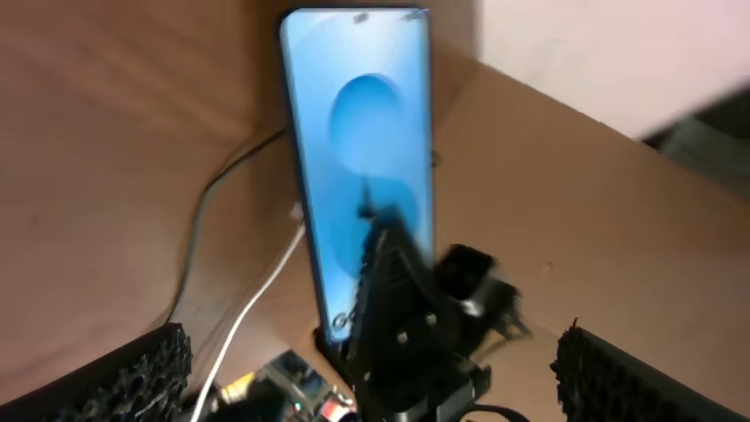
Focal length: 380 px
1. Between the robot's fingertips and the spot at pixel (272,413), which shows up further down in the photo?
the spot at pixel (272,413)
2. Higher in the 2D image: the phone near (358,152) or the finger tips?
the phone near (358,152)
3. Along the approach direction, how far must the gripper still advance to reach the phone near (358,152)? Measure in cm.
10.4
